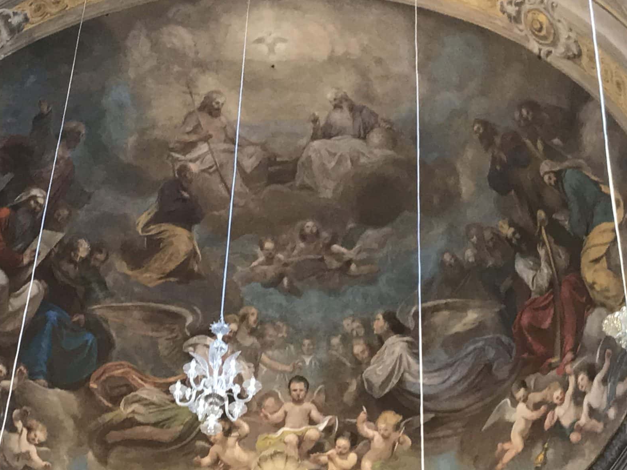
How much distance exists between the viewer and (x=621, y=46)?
11.0m

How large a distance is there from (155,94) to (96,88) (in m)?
0.68

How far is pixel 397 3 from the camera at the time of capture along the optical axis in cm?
1312

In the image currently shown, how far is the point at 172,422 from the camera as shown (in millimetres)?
13794

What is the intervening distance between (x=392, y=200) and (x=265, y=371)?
2571mm

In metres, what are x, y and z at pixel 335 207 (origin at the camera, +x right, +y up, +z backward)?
(0.27, 0.33, -14.38)

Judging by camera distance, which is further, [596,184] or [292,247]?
[292,247]

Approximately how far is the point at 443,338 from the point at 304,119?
3083mm

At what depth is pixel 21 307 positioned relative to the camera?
1343 cm

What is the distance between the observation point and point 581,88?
12.4m

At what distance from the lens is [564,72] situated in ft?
40.8

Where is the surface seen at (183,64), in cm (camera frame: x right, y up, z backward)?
(-150, 196, -1361)

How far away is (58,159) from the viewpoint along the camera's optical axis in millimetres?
13642

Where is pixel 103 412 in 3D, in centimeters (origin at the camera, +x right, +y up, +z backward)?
(-246, -208, -1370)

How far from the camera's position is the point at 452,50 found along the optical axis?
13241 mm

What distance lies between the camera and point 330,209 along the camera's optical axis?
47.3ft

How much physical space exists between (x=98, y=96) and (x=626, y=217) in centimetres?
607

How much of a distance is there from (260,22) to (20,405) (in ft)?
16.8

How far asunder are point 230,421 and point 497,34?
17.7 feet
